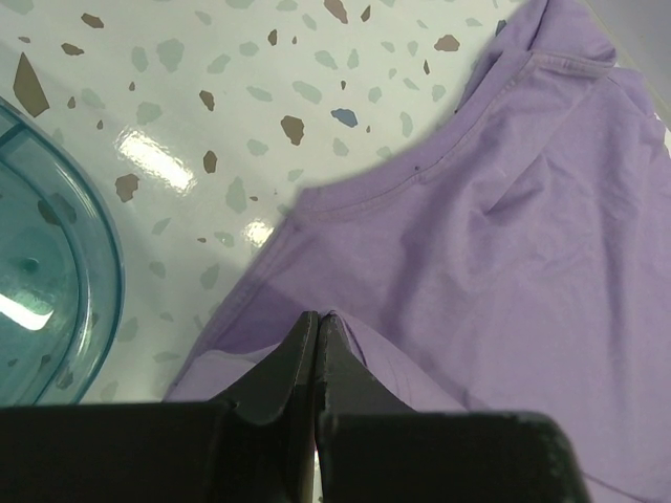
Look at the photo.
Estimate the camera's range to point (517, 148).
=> Approximately 332 mm.
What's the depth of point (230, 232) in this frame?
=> The camera is 261 mm from point (230, 232).
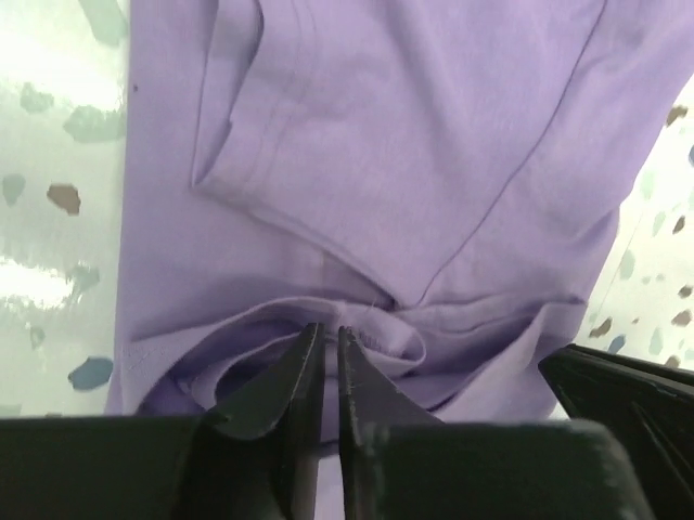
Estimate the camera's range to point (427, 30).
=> Approximately 165 mm.
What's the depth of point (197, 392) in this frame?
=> The camera is 158 mm from point (197, 392).
